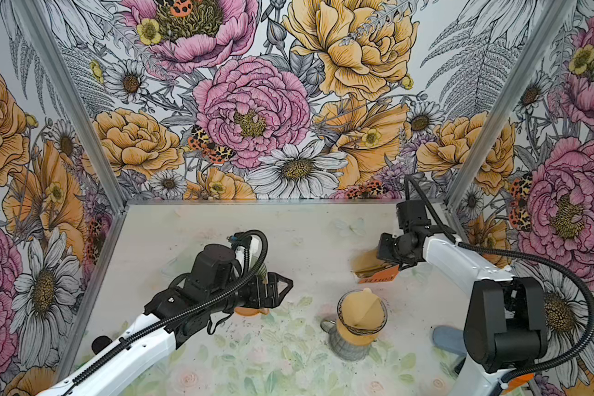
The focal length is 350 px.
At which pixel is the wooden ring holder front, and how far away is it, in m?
(350, 337), 0.809 m
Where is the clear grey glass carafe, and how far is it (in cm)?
(342, 349), 85.6 cm
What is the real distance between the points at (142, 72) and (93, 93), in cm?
16.3
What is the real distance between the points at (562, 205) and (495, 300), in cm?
49.6
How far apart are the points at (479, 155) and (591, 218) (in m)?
0.434
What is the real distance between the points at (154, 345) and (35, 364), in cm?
53.7
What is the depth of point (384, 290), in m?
1.011
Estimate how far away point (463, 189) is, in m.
1.214
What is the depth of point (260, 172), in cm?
119.1
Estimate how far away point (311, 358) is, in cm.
88.7
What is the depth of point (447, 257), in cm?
63.7
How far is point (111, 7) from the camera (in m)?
0.824
